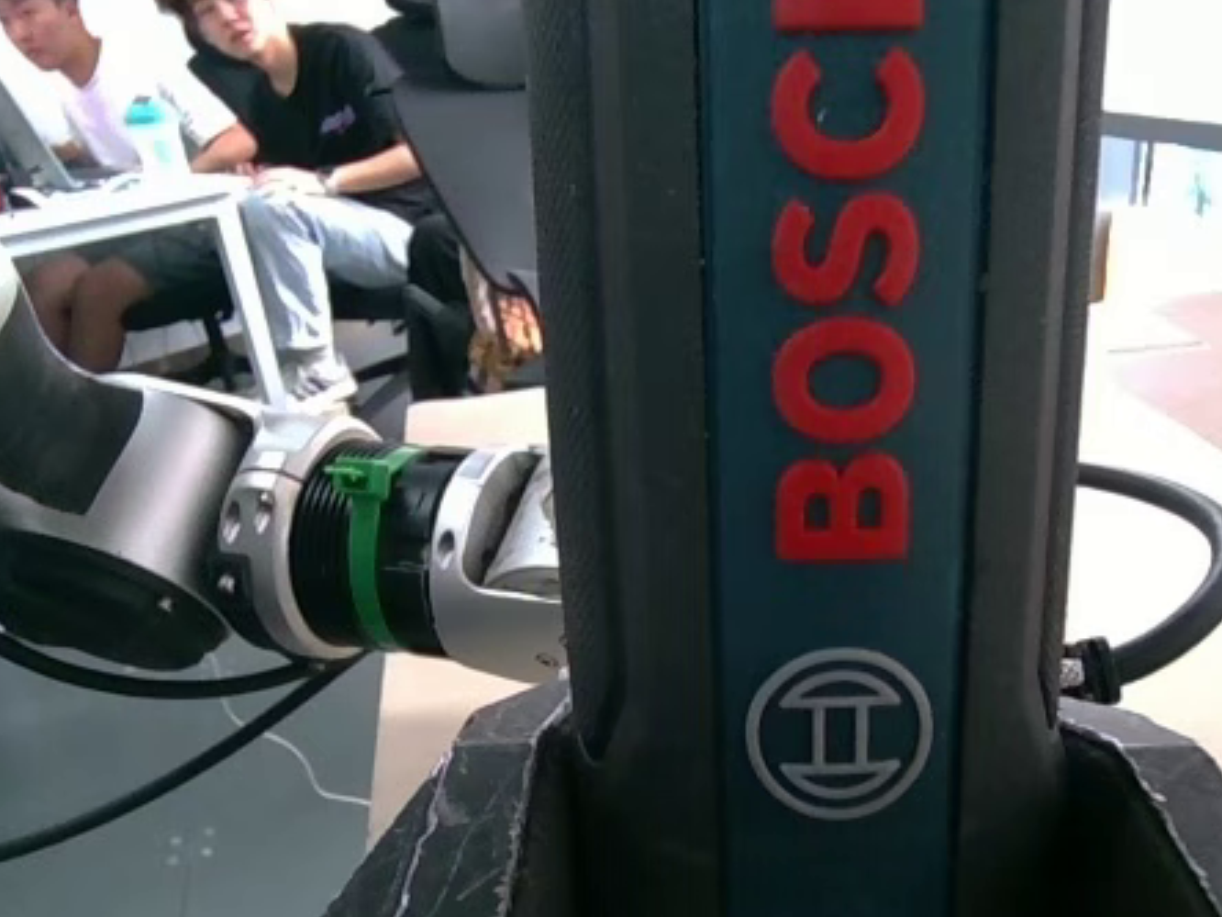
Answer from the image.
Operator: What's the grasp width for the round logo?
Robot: 1.1 centimeters
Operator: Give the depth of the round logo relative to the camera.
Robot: 6.5 centimeters
